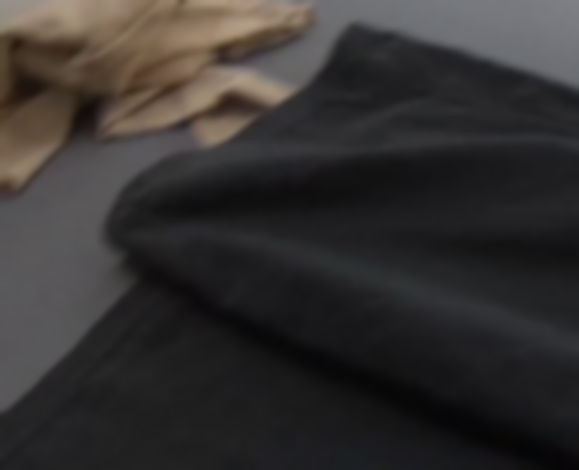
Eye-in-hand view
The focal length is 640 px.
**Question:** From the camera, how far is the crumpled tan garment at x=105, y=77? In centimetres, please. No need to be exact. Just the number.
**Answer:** 46

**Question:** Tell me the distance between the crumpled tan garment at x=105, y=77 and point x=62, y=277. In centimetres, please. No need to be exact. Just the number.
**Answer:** 19

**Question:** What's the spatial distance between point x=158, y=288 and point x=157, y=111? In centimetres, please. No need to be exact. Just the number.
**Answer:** 16

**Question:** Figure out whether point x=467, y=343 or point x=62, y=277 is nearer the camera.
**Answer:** point x=467, y=343

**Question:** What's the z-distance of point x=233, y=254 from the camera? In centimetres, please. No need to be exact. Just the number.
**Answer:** 29

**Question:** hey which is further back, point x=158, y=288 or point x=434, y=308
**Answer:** point x=158, y=288

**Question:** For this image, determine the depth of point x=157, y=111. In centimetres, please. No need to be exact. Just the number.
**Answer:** 42

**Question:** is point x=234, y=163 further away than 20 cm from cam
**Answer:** Yes.

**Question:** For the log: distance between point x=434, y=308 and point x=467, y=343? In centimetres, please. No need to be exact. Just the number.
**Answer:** 2

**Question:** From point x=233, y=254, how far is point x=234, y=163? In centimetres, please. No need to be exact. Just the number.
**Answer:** 6

